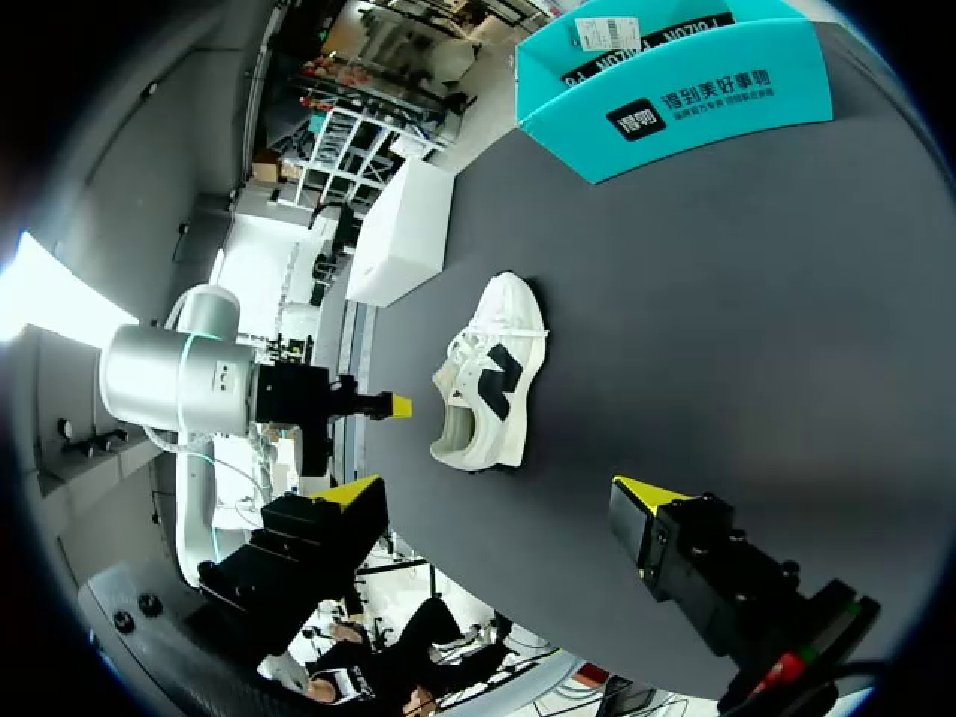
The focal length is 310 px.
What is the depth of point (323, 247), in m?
3.484
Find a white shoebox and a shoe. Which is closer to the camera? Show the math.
White shoebox: at (399, 253), depth ≈ 62.2 cm
Shoe: at (489, 369), depth ≈ 40.7 cm
Compare the depths: 40.7 < 62.2
Answer: shoe
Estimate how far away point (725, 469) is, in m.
0.234
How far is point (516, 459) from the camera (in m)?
0.419
